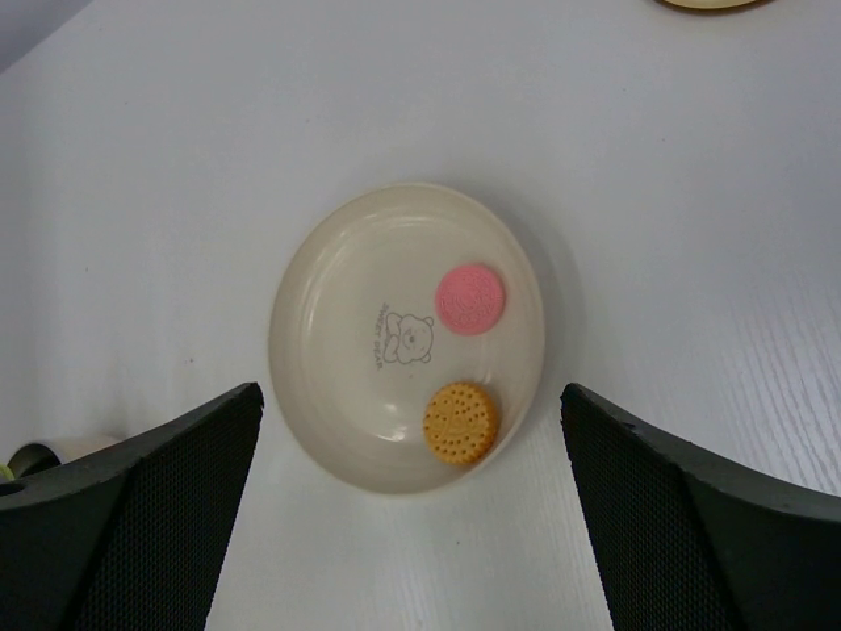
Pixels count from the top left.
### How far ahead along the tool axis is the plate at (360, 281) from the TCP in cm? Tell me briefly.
17.0 centimeters in the pointing direction.

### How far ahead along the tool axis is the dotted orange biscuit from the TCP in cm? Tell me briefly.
6.7 centimeters in the pointing direction.

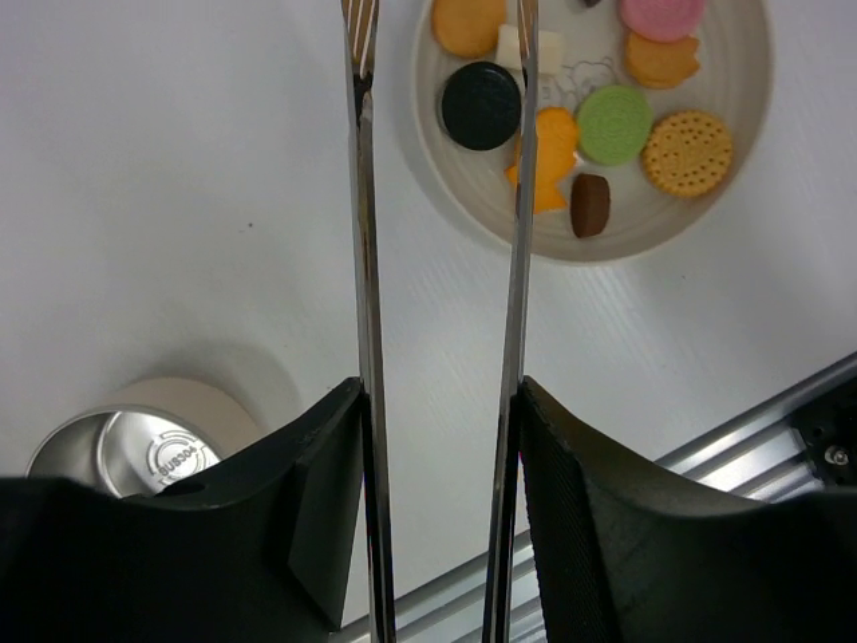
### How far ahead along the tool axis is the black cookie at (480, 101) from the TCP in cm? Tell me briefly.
19.4 centimeters in the pointing direction.

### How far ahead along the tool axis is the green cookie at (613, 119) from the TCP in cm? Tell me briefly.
19.8 centimeters in the pointing direction.

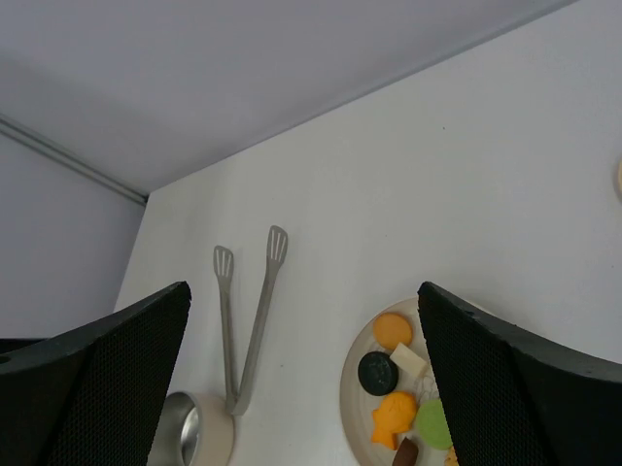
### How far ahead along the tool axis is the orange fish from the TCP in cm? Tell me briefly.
2.6 centimeters in the pointing direction.

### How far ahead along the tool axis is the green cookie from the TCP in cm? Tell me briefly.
1.4 centimeters in the pointing direction.

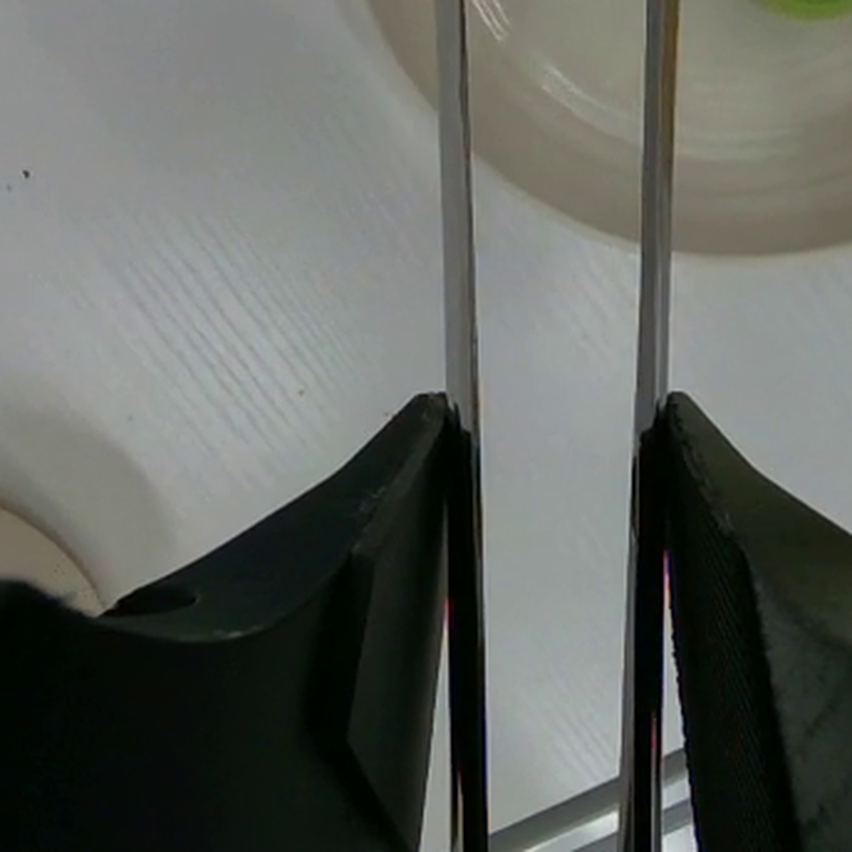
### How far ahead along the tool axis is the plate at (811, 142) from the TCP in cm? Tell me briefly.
11.1 centimeters in the pointing direction.

